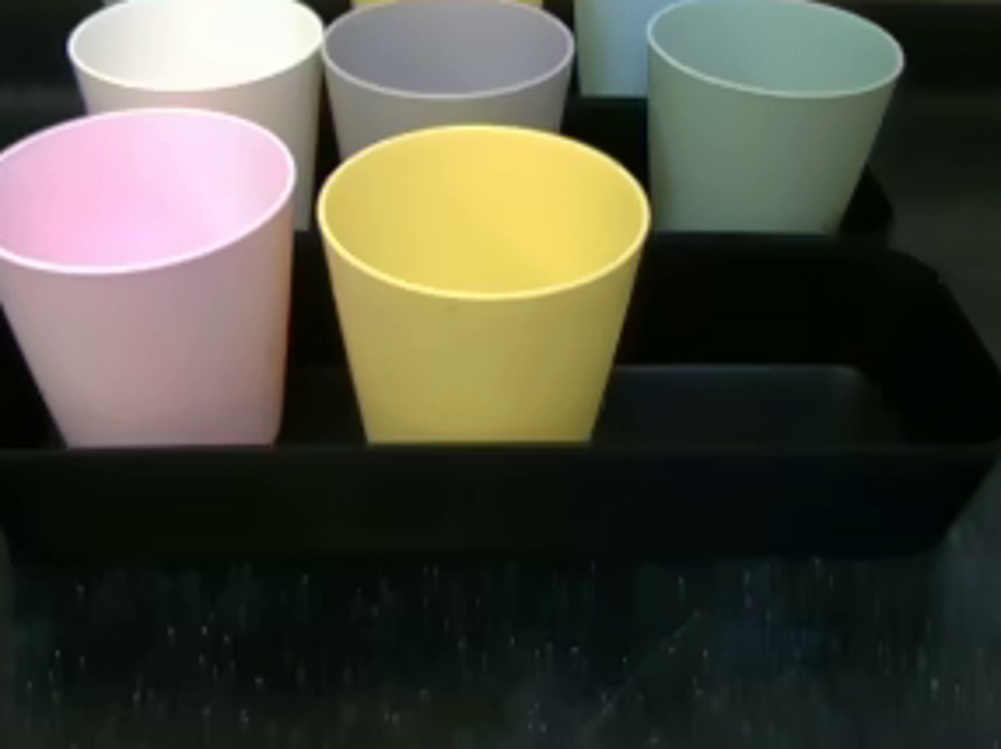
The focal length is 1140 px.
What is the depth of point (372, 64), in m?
0.363
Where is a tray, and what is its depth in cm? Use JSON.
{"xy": [813, 411], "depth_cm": 33.6}
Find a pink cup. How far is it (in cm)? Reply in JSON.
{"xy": [127, 204], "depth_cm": 29.1}
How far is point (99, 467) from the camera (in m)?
0.260
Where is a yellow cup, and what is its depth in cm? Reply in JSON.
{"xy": [484, 222], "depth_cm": 29.7}
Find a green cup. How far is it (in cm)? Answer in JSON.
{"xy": [806, 64], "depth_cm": 36.2}
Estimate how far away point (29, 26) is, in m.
0.475
